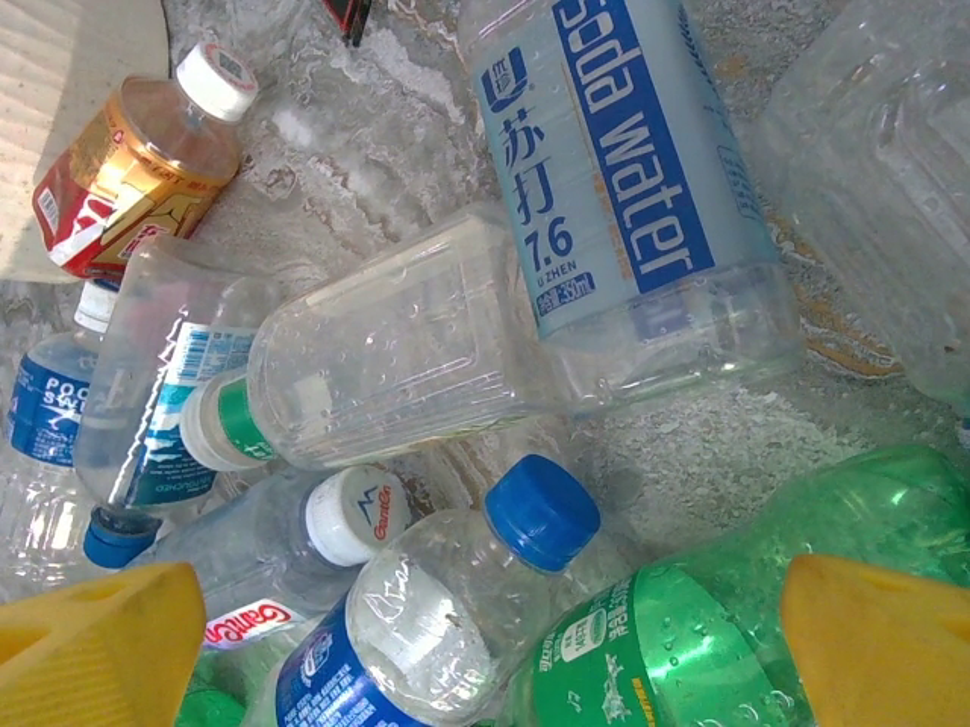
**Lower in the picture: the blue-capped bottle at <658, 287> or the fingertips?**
the fingertips

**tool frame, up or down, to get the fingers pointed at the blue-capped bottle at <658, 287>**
up

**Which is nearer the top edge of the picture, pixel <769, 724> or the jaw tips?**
the jaw tips

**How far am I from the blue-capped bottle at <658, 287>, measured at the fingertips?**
roughly 69mm

